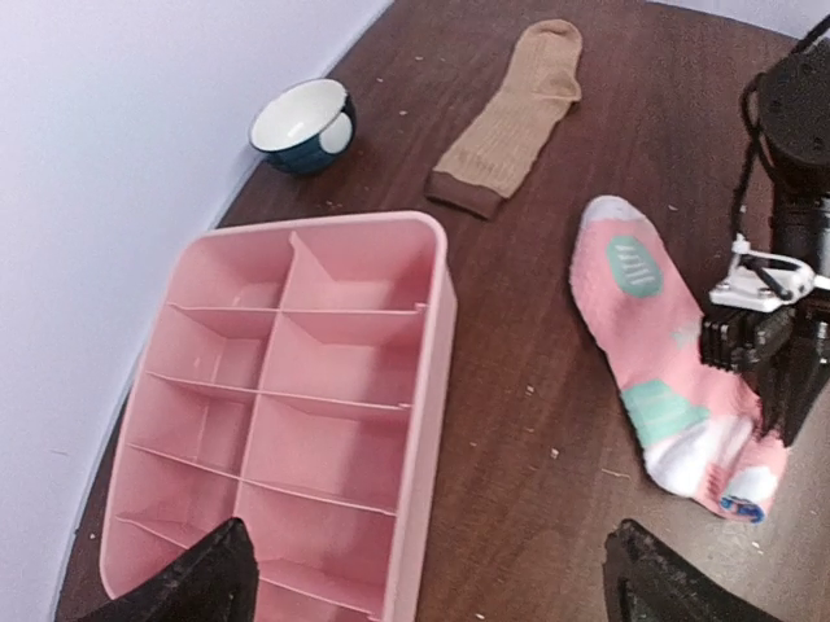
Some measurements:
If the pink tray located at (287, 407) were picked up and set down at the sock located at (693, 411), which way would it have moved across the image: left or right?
right

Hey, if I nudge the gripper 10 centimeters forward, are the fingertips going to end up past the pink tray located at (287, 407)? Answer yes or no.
no

